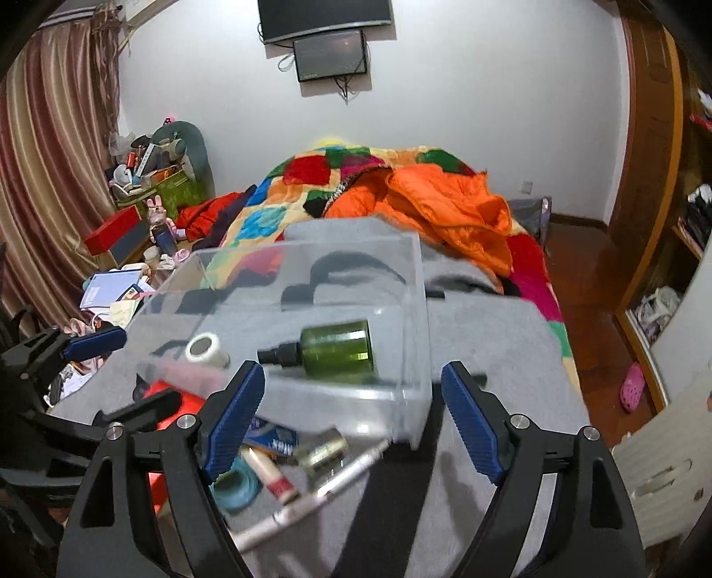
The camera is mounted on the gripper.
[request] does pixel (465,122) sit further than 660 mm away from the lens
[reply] yes
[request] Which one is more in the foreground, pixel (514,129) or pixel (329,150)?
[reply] pixel (329,150)
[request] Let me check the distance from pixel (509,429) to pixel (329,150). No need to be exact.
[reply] 949 mm
